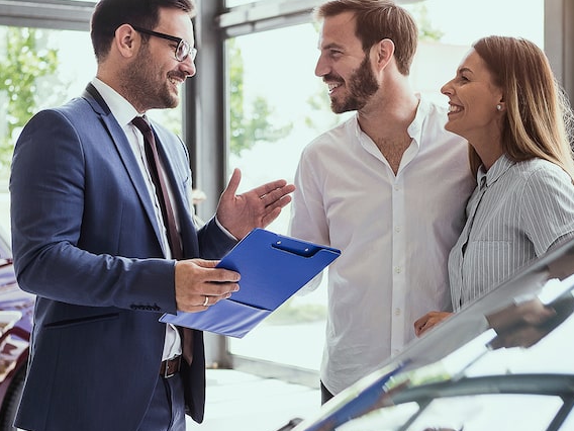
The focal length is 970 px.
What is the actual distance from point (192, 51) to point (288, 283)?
0.68 metres

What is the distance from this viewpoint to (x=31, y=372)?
189 cm

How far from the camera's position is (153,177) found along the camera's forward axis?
2075 millimetres

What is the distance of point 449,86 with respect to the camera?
6.73 feet

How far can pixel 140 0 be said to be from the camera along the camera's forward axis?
2.12m

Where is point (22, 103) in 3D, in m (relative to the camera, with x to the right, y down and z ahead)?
(-1.75, -0.74, 6.44)

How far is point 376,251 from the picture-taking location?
2220mm

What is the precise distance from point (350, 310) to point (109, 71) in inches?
30.1

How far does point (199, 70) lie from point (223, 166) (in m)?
0.69

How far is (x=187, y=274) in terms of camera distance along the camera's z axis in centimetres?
179

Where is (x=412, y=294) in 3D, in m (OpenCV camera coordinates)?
(0.28, 0.18, 2.16)

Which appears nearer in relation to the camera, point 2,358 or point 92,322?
point 92,322

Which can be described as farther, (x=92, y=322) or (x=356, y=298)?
(x=356, y=298)

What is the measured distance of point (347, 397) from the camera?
1.10 metres

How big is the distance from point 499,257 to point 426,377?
0.83 metres

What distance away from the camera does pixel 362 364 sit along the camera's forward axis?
222cm

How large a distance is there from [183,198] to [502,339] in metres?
1.19

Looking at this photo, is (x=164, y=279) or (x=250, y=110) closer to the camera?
(x=164, y=279)

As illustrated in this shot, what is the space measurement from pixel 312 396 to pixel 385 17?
12.6ft

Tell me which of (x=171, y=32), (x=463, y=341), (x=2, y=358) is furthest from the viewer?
(x=2, y=358)

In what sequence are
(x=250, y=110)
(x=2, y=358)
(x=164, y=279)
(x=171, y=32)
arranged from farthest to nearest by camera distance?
1. (x=250, y=110)
2. (x=2, y=358)
3. (x=171, y=32)
4. (x=164, y=279)

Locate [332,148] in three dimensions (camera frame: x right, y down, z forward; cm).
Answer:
(11, -16, 233)

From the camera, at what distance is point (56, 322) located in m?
1.90
